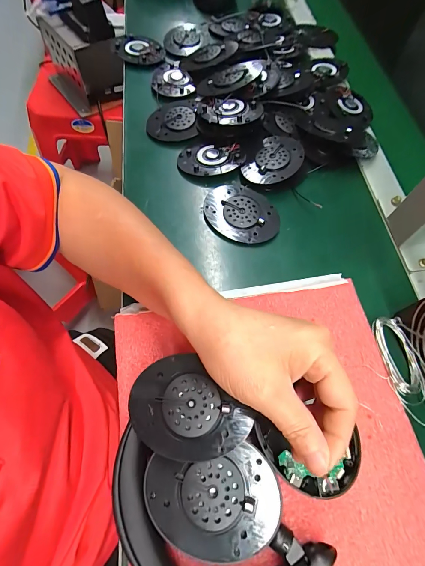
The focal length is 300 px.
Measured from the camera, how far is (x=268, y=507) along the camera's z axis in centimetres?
19.5

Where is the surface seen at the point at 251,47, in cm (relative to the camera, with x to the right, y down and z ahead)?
(5.7, -34.8, 43.2)

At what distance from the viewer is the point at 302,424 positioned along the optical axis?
16.4cm

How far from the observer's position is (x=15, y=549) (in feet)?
0.68

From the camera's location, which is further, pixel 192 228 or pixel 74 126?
pixel 74 126

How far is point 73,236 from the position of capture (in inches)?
10.50

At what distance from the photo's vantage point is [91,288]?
0.90 meters

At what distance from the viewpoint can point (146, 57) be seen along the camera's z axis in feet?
1.39

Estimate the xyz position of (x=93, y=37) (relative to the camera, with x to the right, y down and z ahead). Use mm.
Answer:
(-278, -572, 692)

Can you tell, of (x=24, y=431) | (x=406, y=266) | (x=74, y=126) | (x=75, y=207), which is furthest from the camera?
(x=74, y=126)

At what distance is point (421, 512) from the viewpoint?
0.22m

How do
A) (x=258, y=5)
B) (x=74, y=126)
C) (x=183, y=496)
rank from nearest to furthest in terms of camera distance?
(x=183, y=496) → (x=258, y=5) → (x=74, y=126)

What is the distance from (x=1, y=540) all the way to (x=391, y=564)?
0.865 feet

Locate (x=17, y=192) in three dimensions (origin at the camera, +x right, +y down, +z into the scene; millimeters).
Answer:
(-142, -66, 219)

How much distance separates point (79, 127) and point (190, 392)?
0.81 meters

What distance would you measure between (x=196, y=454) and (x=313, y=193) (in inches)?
12.11

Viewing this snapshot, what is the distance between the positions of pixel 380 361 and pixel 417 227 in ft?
0.47

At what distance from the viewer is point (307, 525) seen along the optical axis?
0.21 meters

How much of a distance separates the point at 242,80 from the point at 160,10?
29.9 centimetres

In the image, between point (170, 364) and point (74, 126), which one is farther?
point (74, 126)

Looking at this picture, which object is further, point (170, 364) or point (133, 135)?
point (133, 135)

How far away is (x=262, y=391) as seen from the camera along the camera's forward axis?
160 millimetres

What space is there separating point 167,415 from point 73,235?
173 millimetres
